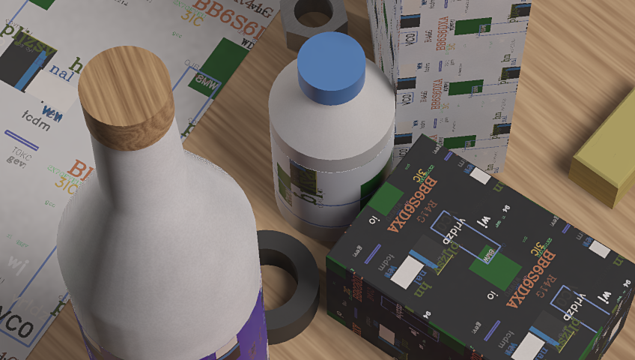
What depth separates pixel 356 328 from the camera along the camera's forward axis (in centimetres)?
87.1

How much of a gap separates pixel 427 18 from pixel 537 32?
0.613 feet

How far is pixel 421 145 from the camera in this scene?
0.84 m

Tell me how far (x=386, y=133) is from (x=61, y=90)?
0.648 ft

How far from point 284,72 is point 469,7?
10.4 centimetres

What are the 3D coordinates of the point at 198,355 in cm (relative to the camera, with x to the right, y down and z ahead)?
(-4.6, 6.7, 70.7)

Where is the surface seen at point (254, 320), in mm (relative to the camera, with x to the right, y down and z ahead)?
(-25, 56, 730)

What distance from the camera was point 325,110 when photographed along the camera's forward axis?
81.0 centimetres

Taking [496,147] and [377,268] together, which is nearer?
[377,268]

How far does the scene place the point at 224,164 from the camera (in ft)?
3.02

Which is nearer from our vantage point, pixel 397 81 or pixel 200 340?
pixel 200 340

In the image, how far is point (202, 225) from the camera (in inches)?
25.95

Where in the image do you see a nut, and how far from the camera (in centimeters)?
(304, 7), 95.3 centimeters

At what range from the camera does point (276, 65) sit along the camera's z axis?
945 mm

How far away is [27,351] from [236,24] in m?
0.21

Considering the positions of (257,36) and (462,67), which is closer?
(462,67)

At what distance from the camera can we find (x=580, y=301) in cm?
80.9

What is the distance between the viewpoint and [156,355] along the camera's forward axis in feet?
2.29
